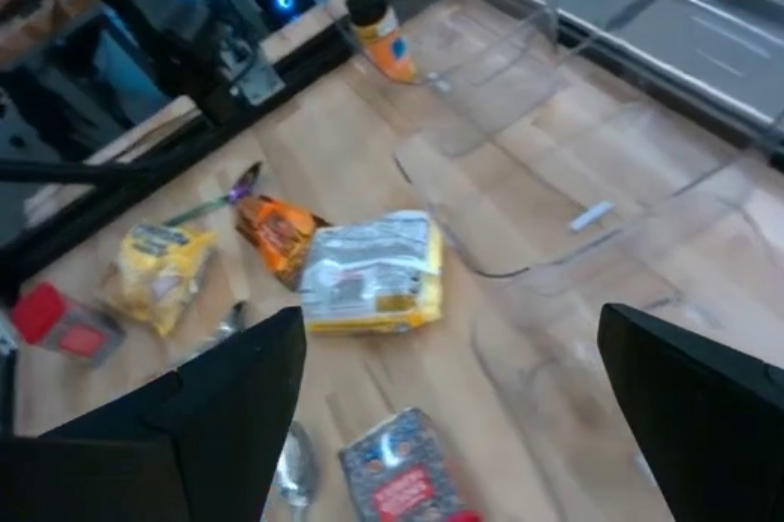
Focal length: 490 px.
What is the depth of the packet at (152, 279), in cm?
51.4
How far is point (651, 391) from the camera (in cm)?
9.4
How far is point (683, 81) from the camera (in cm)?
43.3
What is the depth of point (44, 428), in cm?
49.5
